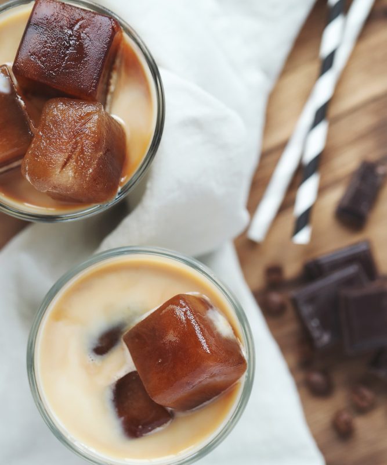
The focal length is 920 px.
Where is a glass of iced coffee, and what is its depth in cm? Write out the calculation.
Location: (140, 358)
Edge pixels: (29, 346), (253, 371)
Span in the image = sqrt((253 - 29)**2 + (371 - 346)**2) = 225 px
Physical span ~ 8.0 cm
Depth = focal length * physical span / span in the image = 920 * 8.0 / 225 = 32.7 cm
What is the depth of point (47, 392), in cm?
32.7
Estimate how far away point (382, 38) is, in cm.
39.7
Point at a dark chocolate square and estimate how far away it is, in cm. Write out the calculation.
Location: (325, 304)
Edge pixels: (310, 336), (352, 264)
Span in the image = sqrt((352 - 310)**2 + (336 - 264)**2) = 83 px
Physical span ~ 3.5 cm
Depth = focal length * physical span / span in the image = 920 * 3.5 / 83 = 38.8 cm
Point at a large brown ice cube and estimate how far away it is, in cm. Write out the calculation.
Location: (185, 352)
Edge pixels: (143, 319), (230, 386)
Span in the image = sqrt((230 - 143)**2 + (386 - 319)**2) = 110 px
Physical span ~ 3.6 cm
Depth = focal length * physical span / span in the image = 920 * 3.6 / 110 = 30.1 cm
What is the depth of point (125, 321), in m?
0.323
